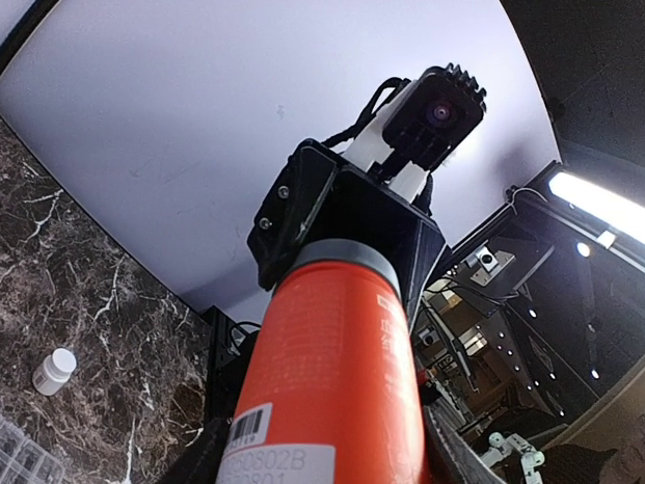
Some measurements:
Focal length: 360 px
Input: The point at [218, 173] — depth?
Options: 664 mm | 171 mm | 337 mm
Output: 664 mm
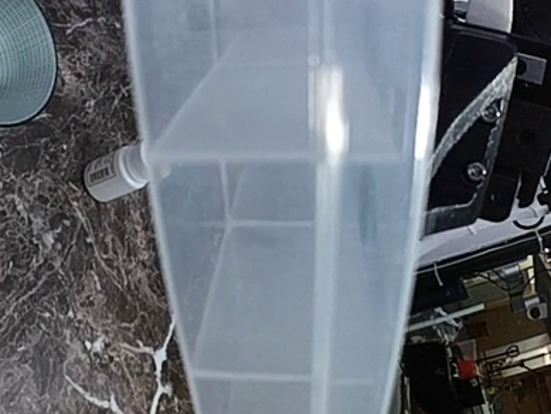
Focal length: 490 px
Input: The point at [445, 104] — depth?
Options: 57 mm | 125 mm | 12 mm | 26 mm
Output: 125 mm
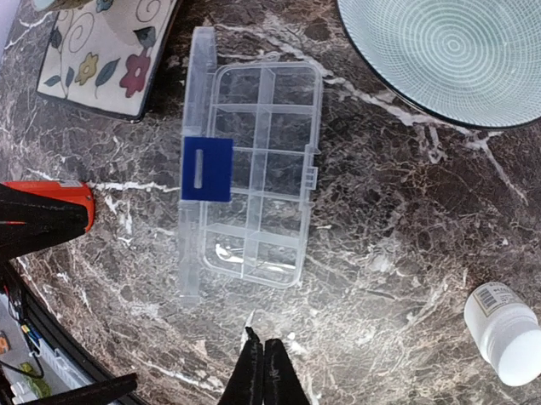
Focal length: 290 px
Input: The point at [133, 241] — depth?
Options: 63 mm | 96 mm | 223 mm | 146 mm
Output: 223 mm
